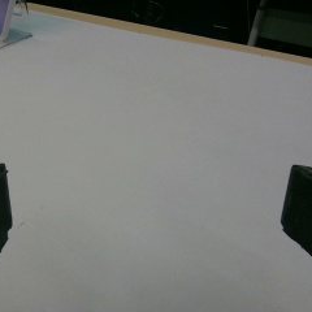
From the lens, the spot at pixel (189, 289) is about 169 mm away.
The image puts the spot at pixel (168, 173) at a depth of 238 mm.
Measured in 3D, the distance from the spot at pixel (245, 102) to the spot at pixel (189, 289) is 225 mm.
The depth at the spot at pixel (245, 102) is 328 mm.
For the spot at pixel (42, 247) versus the spot at pixel (237, 29), closer to the camera is the spot at pixel (42, 247).
In the real scene, the spot at pixel (42, 247) and the spot at pixel (282, 104) are separated by 284 mm, point to point.
Depth-wise, of the spot at pixel (204, 156) and the spot at pixel (282, 104), the nearer is the spot at pixel (204, 156).
The spot at pixel (237, 29) and the spot at pixel (168, 173) are 1851 mm apart.
